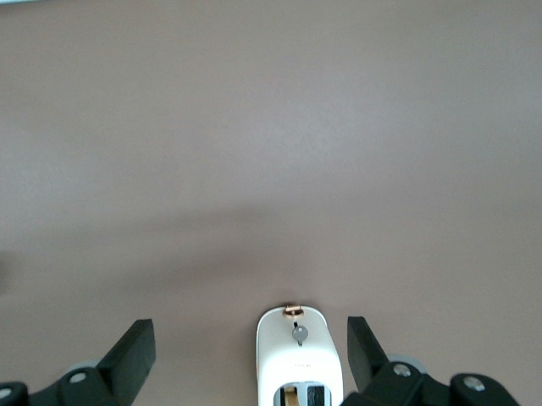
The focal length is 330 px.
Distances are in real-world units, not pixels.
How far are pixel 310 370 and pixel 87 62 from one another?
64.3 centimetres

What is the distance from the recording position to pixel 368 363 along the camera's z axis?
0.115 meters

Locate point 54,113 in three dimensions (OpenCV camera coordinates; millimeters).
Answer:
(-399, -166, 593)

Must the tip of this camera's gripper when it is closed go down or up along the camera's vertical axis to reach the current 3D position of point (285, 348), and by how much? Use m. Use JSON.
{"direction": "down", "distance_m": 0.164}

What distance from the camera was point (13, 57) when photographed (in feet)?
1.900

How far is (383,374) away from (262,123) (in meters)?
0.542

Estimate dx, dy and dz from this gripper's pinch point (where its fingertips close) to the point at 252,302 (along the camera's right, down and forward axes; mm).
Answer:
(-29, 134, 482)

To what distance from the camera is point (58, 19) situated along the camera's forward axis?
0.573 metres

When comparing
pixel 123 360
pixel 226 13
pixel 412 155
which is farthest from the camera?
pixel 412 155

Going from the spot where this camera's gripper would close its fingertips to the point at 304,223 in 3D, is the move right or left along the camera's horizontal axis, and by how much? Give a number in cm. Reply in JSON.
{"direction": "right", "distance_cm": 7.1}

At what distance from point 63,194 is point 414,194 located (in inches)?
26.23

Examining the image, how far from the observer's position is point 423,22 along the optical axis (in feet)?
1.931

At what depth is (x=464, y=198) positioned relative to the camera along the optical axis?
0.630 metres

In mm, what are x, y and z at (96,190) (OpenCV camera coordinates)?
(-331, -26, 612)

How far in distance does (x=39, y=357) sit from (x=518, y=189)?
3.288 feet

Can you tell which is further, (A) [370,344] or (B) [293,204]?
(B) [293,204]

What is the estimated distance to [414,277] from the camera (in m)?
0.647

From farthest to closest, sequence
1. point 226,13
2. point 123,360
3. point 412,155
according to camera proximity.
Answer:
point 412,155 > point 226,13 > point 123,360

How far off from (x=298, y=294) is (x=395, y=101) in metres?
0.411

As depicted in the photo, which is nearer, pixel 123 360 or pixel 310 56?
pixel 123 360

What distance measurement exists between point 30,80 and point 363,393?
0.730 m

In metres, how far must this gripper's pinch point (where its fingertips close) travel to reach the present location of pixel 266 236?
0.466

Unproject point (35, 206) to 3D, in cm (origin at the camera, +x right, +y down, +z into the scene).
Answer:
(-44.7, 0.5, 61.2)

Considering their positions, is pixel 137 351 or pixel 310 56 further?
pixel 310 56

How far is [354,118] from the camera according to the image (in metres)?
0.607

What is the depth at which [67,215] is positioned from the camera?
616 mm

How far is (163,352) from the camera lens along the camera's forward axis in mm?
654
